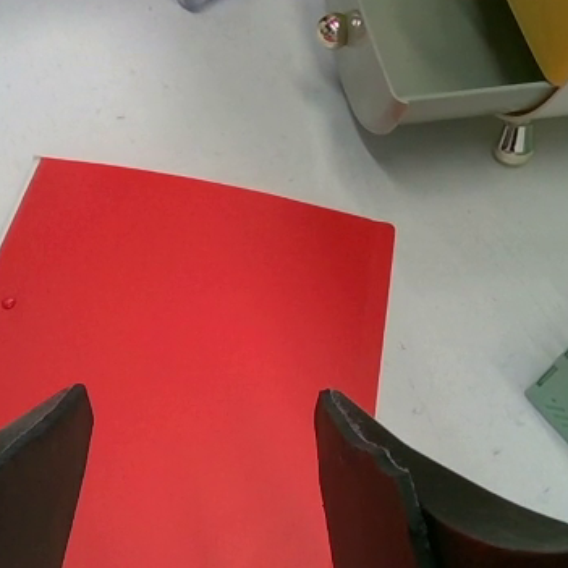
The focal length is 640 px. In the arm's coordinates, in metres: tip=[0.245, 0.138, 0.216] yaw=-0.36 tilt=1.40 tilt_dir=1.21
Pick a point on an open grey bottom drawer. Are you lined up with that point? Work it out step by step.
Open grey bottom drawer: at (439, 50)
Where the gripper would land, going straight down: (221, 557)
Offset right in the image: about 0.161 m
Offset up in the image: about 0.360 m
Image right, in the arm's axes = (cos(yaw), sin(yaw)) = (cos(-0.36), sin(-0.36)) = (0.936, -0.352)
Image up, in the arm's axes = (-sin(yaw), cos(yaw)) = (0.352, 0.936)
Move = offset right * image right + offset up * image up = 0.161 * (0.936, -0.352) + 0.360 * (0.352, 0.936) = (0.277, 0.280) m
Target = tip + move = (0.245, 0.138) + (0.277, 0.280) = (0.522, 0.418) m
Distance to move = sqrt(0.277^2 + 0.280^2) = 0.394 m
Lined up (within 0.02 m)? 0.394 >= 0.02, so no
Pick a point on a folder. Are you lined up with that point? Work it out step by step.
Folder: at (180, 309)
Where the gripper would land, going straight down: (221, 557)
Offset right in the image: about -0.026 m
Offset up in the image: about 0.142 m
Image right, in the arm's axes = (cos(yaw), sin(yaw)) = (cos(-0.36), sin(-0.36)) = (0.936, -0.352)
Image up, in the arm's axes = (-sin(yaw), cos(yaw)) = (0.352, 0.936)
Move = offset right * image right + offset up * image up = -0.026 * (0.936, -0.352) + 0.142 * (0.352, 0.936) = (0.026, 0.142) m
Target = tip + move = (0.245, 0.138) + (0.026, 0.142) = (0.271, 0.280) m
Distance to move = sqrt(0.026^2 + 0.142^2) = 0.144 m
Lined up (within 0.02 m)? 0.144 >= 0.02, so no
